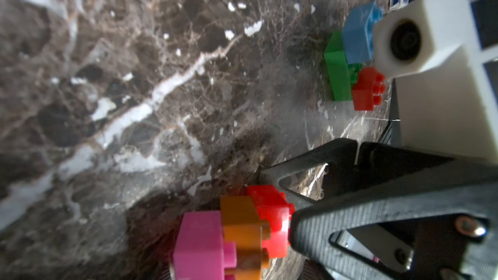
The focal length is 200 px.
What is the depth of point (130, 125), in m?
0.08
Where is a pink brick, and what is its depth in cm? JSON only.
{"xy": [202, 258], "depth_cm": 7.7}
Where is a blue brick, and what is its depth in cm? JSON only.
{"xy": [366, 14], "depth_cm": 16.6}
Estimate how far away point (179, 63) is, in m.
0.09
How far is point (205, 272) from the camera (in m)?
0.08
